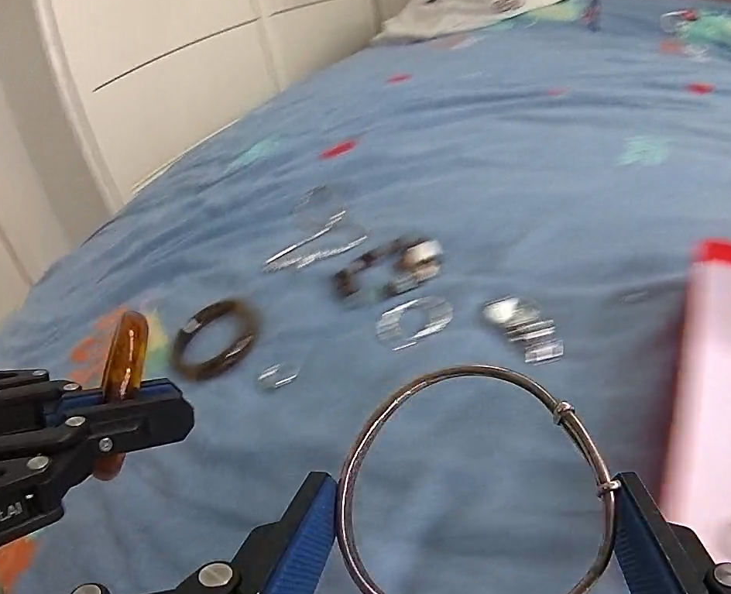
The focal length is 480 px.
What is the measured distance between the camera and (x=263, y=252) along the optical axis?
0.42 meters

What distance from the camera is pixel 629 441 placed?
185 millimetres

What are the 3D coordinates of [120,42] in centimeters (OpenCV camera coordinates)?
(-70.3, -69.3, 104.4)

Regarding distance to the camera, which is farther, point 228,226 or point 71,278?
point 71,278

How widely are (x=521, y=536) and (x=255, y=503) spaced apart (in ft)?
0.46

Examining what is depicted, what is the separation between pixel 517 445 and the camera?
0.676 feet

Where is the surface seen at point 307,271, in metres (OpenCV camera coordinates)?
(-0.046, -0.021, 0.379)

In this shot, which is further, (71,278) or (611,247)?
(71,278)

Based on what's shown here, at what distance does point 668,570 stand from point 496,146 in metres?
0.47

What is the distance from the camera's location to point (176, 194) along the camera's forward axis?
2.262 feet

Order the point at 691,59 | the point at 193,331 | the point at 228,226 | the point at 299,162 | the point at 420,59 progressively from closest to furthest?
the point at 193,331
the point at 228,226
the point at 299,162
the point at 691,59
the point at 420,59

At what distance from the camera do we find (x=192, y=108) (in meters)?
1.30

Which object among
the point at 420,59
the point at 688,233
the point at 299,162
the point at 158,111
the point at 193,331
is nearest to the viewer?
the point at 688,233

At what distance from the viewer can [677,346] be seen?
0.709 feet

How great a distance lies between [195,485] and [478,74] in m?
0.78

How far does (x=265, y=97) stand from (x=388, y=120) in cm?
108.3

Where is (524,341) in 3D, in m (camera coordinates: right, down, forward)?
(0.089, 0.025, 0.256)

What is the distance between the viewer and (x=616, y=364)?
0.22 metres

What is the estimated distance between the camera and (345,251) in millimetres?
385

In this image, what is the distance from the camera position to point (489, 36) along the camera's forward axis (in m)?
1.09

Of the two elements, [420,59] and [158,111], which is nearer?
[420,59]

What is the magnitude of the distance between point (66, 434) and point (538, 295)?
0.26 metres

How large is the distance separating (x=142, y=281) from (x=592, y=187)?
0.45 m
